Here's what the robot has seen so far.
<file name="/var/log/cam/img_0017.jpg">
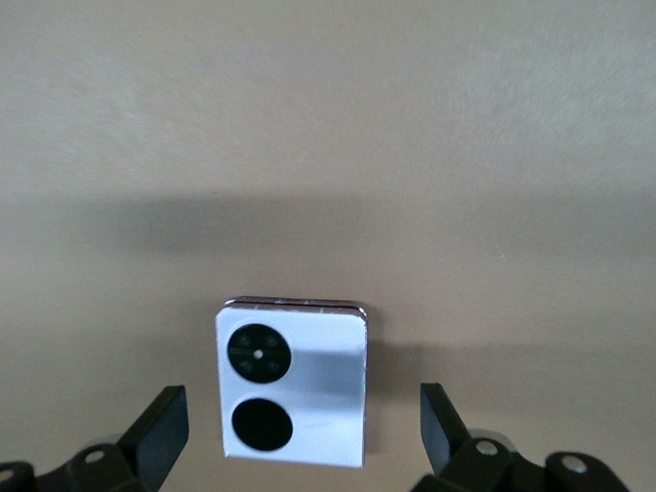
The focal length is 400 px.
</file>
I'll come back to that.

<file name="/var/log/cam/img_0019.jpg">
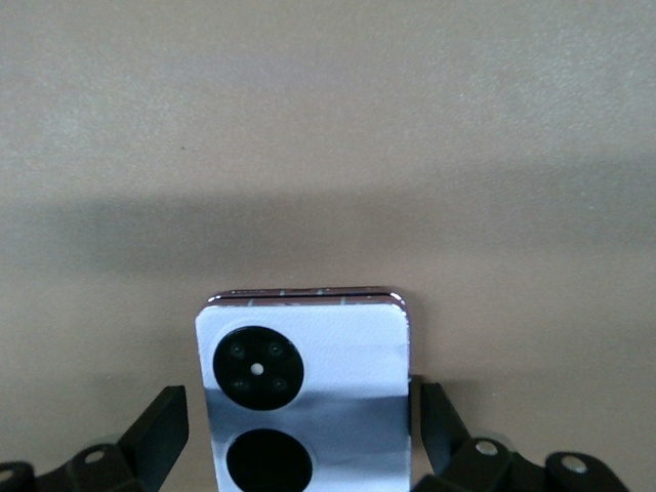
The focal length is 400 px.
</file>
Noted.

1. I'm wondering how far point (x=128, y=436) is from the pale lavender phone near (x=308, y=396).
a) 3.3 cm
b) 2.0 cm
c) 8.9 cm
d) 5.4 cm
d) 5.4 cm
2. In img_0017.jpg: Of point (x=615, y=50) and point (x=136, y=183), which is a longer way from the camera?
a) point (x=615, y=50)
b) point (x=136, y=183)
b) point (x=136, y=183)
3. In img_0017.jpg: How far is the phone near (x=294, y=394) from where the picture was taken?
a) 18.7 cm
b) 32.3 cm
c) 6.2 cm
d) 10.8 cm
a) 18.7 cm
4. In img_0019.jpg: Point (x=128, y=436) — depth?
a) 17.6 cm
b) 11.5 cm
b) 11.5 cm
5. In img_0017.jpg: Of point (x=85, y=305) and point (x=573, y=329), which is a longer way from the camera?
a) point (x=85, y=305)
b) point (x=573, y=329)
a) point (x=85, y=305)
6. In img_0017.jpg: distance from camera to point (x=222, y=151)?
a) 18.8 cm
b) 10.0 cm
a) 18.8 cm
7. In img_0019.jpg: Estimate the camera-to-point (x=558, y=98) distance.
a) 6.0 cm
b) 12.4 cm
b) 12.4 cm
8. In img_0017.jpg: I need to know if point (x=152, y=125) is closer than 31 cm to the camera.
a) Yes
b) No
a) Yes
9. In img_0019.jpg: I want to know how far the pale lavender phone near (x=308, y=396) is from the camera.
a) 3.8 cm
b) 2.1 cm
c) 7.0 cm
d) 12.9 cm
d) 12.9 cm
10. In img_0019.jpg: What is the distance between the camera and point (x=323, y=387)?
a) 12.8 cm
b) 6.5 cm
a) 12.8 cm
